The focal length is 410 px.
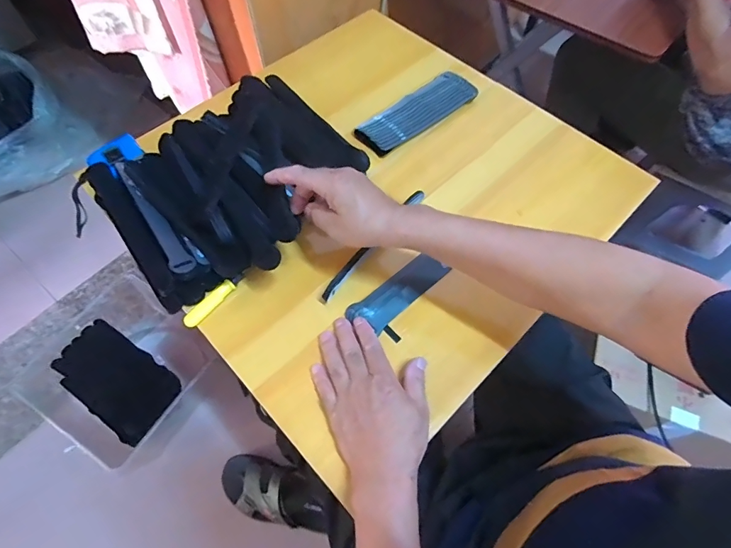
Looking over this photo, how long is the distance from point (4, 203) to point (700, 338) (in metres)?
1.514

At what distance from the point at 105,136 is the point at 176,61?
72.2 centimetres

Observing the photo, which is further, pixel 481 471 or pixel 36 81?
pixel 36 81

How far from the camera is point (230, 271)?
1.504ft

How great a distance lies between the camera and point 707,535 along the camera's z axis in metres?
0.240

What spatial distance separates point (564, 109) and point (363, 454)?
92.4 centimetres

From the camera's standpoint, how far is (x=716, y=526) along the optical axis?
0.239 m

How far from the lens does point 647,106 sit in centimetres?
78.3

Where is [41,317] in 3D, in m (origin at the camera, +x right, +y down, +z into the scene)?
(-0.809, 0.108, 1.038)

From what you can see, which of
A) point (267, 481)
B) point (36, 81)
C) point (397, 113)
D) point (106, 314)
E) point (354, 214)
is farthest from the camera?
point (36, 81)

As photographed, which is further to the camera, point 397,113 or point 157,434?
point 157,434

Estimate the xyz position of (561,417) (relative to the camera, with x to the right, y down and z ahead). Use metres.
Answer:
(0.252, 0.184, 0.520)

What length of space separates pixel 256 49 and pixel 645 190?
0.705 meters

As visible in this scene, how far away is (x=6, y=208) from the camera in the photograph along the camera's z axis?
1136 mm

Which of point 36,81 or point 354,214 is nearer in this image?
point 354,214

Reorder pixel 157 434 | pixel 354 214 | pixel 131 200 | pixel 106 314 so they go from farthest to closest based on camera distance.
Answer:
1. pixel 106 314
2. pixel 157 434
3. pixel 131 200
4. pixel 354 214

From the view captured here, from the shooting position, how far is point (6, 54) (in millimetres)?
1241

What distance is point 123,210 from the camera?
19.81 inches

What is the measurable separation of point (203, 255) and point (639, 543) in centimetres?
47.3

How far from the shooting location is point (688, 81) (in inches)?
27.61

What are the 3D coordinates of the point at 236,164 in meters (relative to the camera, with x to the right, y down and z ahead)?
(-0.164, -0.139, 0.522)

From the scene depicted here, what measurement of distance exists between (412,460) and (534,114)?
0.560 m

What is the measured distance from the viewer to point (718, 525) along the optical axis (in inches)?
9.39
